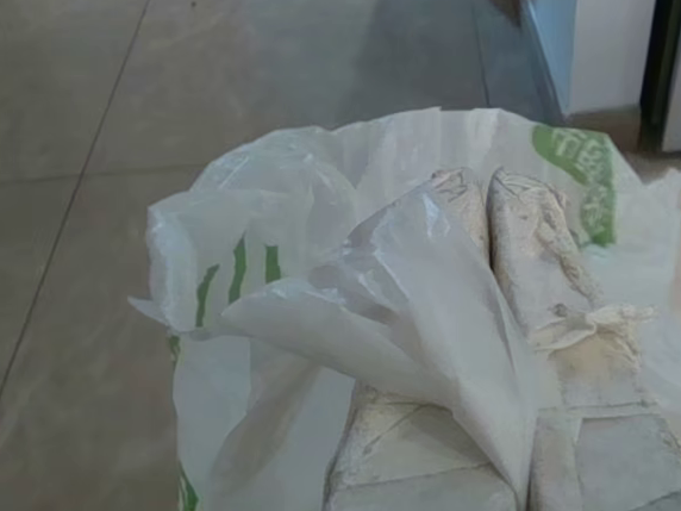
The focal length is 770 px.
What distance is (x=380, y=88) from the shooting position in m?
1.213

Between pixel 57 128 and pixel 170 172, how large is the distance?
24.4 cm

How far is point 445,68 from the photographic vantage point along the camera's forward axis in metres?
1.223

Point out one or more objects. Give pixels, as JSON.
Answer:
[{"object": "trash bag", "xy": [269, 284]}]

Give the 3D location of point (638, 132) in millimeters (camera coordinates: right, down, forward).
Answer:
(409, -169, 1012)

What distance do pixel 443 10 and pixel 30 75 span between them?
73.1 centimetres

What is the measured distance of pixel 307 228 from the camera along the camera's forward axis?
24.5 cm

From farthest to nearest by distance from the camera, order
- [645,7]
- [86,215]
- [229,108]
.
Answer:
[229,108] → [86,215] → [645,7]

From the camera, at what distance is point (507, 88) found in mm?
1168

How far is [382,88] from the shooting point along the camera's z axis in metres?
1.212

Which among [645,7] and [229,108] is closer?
[645,7]

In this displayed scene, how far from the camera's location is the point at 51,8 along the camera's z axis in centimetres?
153.3

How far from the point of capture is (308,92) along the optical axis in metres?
1.234

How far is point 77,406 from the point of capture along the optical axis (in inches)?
35.42

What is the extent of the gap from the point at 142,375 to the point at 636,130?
0.711 meters

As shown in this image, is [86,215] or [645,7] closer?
[645,7]

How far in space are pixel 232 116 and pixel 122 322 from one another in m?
0.401

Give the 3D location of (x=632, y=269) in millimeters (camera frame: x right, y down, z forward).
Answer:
(85, 4, 217)
